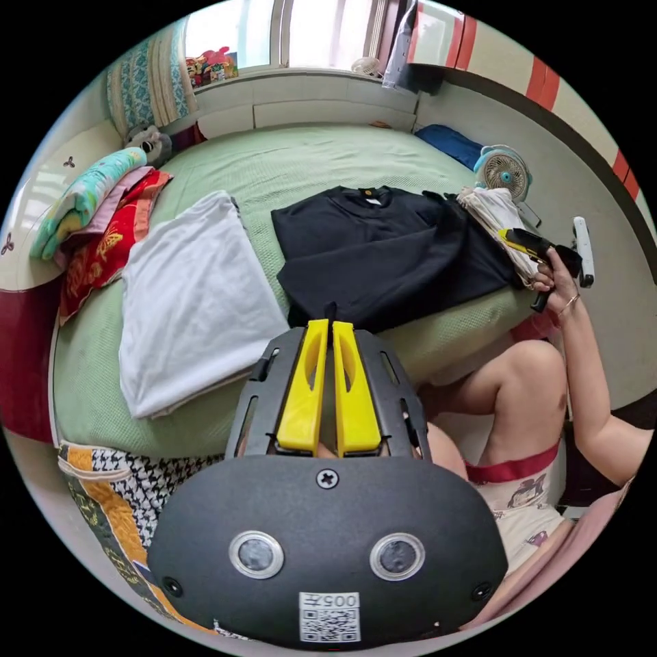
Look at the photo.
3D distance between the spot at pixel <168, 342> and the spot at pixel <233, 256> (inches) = 6.0
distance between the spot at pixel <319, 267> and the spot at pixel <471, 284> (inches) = 12.2
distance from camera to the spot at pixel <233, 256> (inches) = 9.8
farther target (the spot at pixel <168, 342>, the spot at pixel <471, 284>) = spot at pixel <471, 284>
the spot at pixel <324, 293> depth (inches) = 11.7
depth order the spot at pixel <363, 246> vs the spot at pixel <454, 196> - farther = spot at pixel <454, 196>
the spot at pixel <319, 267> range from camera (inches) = 12.0
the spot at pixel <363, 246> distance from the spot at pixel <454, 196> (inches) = 15.9
